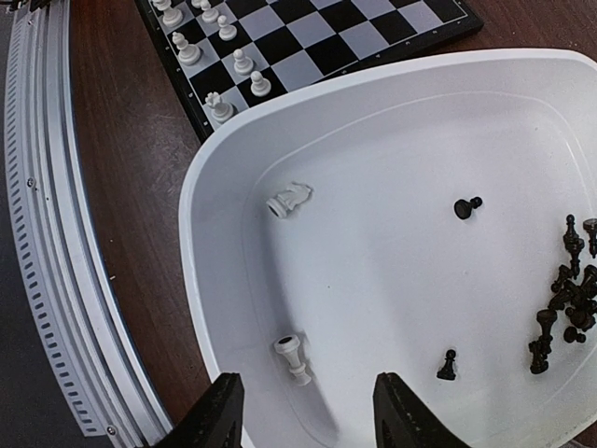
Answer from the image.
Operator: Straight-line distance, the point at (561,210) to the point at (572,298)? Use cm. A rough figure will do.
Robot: 8
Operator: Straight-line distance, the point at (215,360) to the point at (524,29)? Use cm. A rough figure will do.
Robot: 41
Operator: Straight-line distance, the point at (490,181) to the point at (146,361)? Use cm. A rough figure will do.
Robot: 33
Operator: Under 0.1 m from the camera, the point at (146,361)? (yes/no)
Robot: no
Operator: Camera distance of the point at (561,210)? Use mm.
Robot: 220
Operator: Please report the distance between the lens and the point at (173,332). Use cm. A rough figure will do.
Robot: 24
